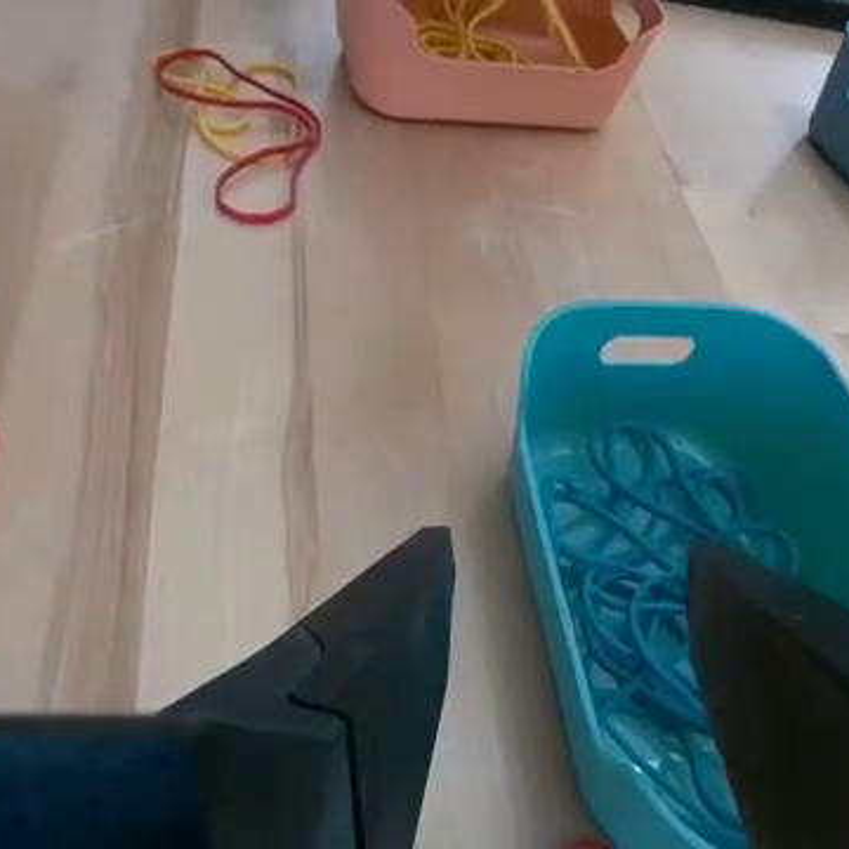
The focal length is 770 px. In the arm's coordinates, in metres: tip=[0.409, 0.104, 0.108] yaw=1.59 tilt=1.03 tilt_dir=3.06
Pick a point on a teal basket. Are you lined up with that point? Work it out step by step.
Teal basket: pixel (753, 402)
Spot straight below the gripper: (467, 775)
Error right in the picture ~ 0.091 m
Error up in the picture ~ 0.116 m
Picture right, in the arm's axes = (cos(yaw), sin(yaw)) = (cos(1.59), sin(1.59)) = (-0.019, 1.000)
Picture up, in the arm's axes = (-sin(yaw), cos(yaw)) = (-1.000, -0.019)
Move = error right * picture right + error up * picture up = 0.091 * (-0.019, 1.000) + 0.116 * (-1.000, -0.019) = (-0.118, 0.089) m
Goal = tip + move = (0.409, 0.104) + (-0.118, 0.089) = (0.291, 0.193) m
Length of the move = sqrt((-0.118)**2 + 0.089**2) = 0.148 m
Lined up (within 0.02 m)? 0.148 >= 0.02, so no
